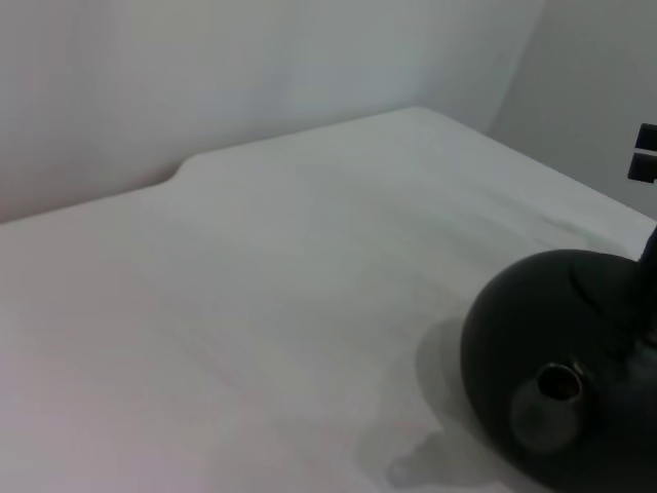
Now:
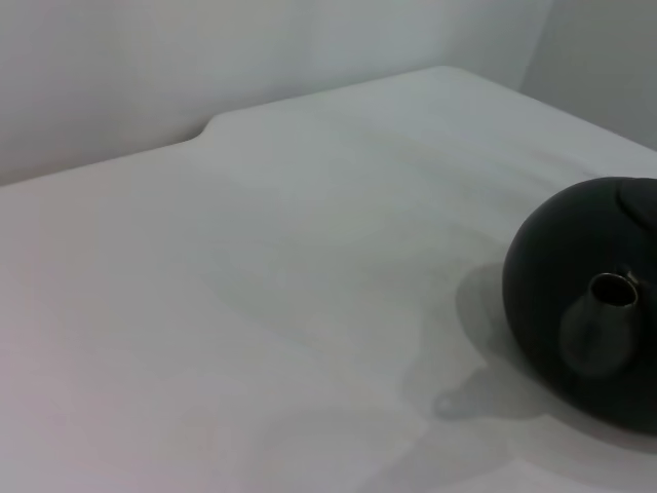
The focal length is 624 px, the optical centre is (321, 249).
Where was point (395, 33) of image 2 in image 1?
[372, 78]
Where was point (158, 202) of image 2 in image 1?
[125, 250]
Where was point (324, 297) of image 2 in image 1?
[285, 354]
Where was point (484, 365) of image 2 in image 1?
[438, 428]
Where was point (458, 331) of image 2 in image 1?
[415, 391]
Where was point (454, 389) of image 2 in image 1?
[407, 455]
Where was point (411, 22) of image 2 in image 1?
[387, 68]
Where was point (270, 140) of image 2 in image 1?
[242, 184]
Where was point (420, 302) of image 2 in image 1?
[380, 360]
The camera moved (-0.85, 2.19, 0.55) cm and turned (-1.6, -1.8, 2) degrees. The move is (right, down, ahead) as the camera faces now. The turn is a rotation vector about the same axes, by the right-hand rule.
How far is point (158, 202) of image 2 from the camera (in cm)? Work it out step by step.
In image 1: (125, 250)
Lens distortion: small
Corrected for the turn = (125, 250) rotated by (1.6, 1.8, -2) degrees = (146, 239)
Disparity in y = 239 - 202 = 37 px
Pixels from centre = 239 - 249 = -10 px
Depth = (focal length * move down - pixels from centre * move ahead) / disparity = (624 * 2.19 - (-10) * 0.55) / 37 = (1366.56 - (-5.5)) / 37 = 1372.06 / 37 = 37.1 cm
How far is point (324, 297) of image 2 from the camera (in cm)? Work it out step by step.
In image 1: (285, 354)
Lens distortion: small
Corrected for the turn = (285, 354) rotated by (1.6, 1.8, -2) degrees = (308, 337)
Disparity in y = 337 - 297 = 40 px
Pixels from centre = 337 - 249 = 88 px
Depth = (focal length * move down - pixels from centre * move ahead) / disparity = (624 * 2.19 - 88 * 0.55) / 40 = (1366.56 - 48.4) / 40 = 1318.16 / 40 = 33.0 cm
